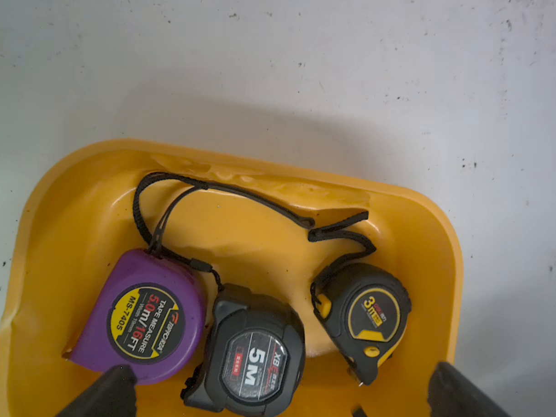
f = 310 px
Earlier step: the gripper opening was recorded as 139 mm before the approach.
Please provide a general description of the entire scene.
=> A yellow container rests on a pale surface marked with small dark specks. Inside it are three tape measures, one purple and two mostly black, together with dark wrist straps. Dark, blurred gripper tips are visible at the bottom edge of the view.
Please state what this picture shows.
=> The picture shows three tape measures with dark straps lying inside a yellow container on a pale surface.
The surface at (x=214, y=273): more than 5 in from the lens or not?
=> Yes
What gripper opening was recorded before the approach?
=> The recorded gripper opening was 139 mm.
